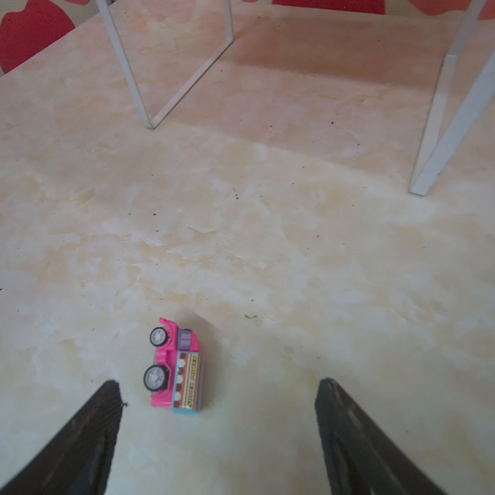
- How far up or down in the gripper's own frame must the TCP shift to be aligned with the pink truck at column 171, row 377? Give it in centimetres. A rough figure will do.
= 5 down
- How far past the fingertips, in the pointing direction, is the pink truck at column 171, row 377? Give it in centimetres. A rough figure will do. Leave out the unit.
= 5
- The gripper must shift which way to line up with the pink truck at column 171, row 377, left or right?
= left
